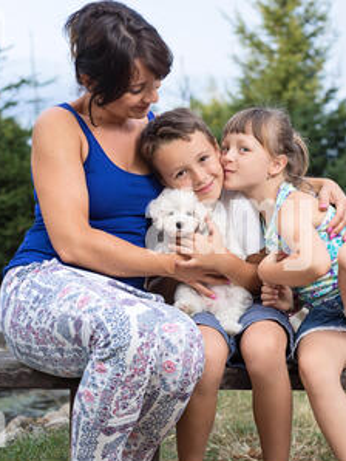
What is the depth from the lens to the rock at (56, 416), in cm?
387.9
